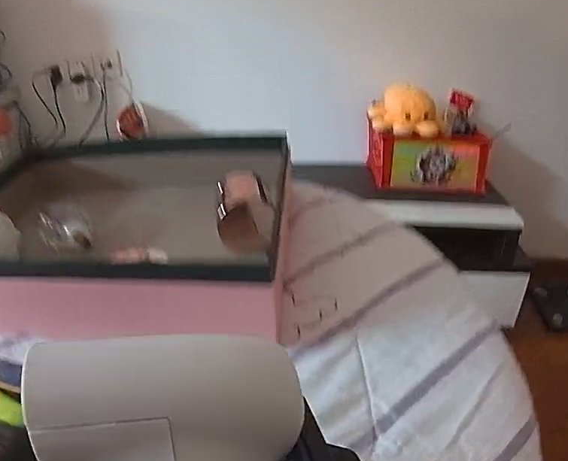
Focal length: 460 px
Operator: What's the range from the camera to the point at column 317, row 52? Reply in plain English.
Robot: I'd say 1.29 m.
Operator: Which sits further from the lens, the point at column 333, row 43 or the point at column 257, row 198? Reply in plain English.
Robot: That would be the point at column 333, row 43.
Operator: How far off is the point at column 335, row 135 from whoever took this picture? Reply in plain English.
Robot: Close to 1.41 m.
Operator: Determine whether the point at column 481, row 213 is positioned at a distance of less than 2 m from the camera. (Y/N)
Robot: Y
